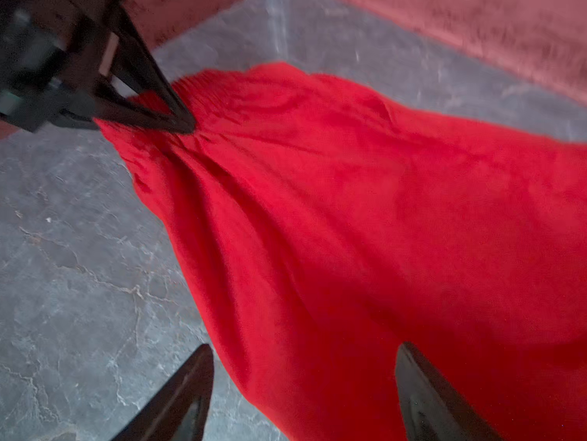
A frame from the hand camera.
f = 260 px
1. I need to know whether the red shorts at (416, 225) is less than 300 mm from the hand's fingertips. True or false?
true
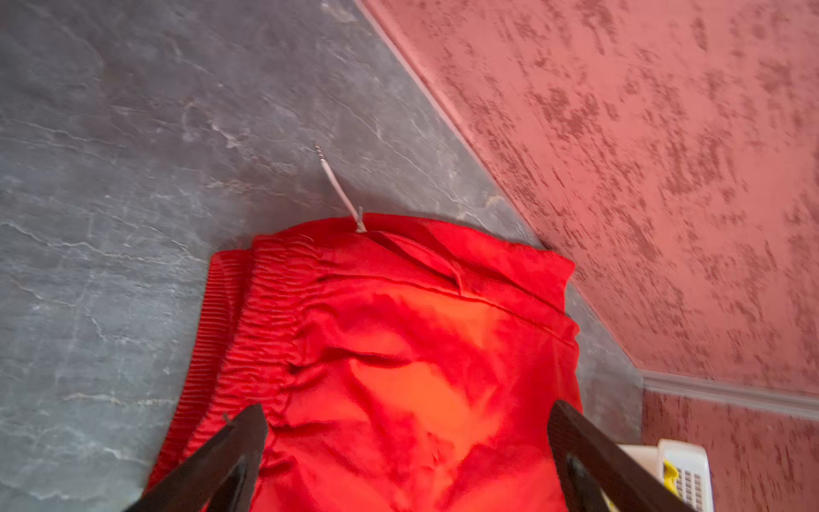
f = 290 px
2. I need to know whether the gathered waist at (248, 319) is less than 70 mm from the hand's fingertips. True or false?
false
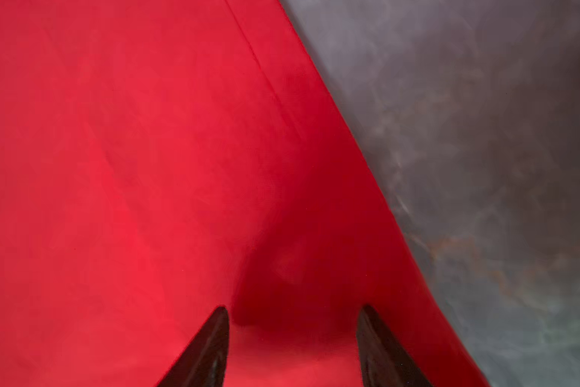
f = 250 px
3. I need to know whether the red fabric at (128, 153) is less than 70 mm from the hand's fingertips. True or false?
false
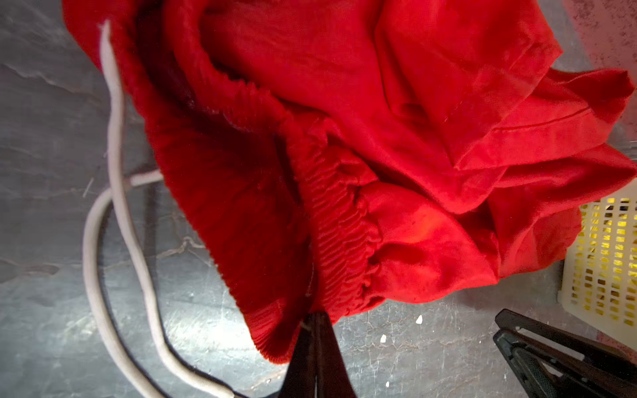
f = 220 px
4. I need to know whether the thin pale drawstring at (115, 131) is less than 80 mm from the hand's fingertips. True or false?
false
